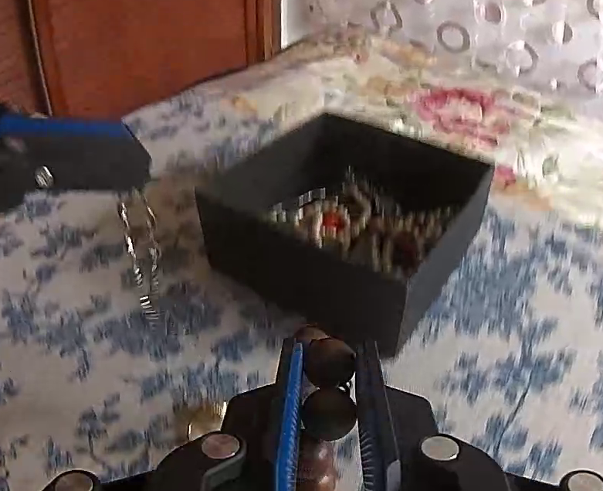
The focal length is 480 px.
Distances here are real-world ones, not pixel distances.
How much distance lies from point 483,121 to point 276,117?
505 mm

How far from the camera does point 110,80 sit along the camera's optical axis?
3.224ft

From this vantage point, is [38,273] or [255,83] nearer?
[38,273]

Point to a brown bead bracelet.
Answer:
(326, 414)

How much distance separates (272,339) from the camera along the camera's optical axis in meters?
0.24

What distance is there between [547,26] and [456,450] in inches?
82.45

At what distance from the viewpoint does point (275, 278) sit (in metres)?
0.25

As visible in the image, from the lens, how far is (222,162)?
1.253 feet

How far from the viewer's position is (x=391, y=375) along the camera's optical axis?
8.83 inches

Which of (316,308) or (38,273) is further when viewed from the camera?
(38,273)

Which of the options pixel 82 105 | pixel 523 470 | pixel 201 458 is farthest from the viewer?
pixel 82 105

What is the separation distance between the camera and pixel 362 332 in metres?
0.23

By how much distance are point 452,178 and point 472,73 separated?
119.6 cm

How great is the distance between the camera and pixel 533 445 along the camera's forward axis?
0.19 meters

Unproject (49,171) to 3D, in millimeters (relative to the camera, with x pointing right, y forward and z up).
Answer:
(-75, 126, 21)

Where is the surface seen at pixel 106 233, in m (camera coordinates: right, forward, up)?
(-0.138, 0.316, 0.008)

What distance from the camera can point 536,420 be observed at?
19.7 cm

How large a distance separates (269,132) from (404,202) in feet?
0.53
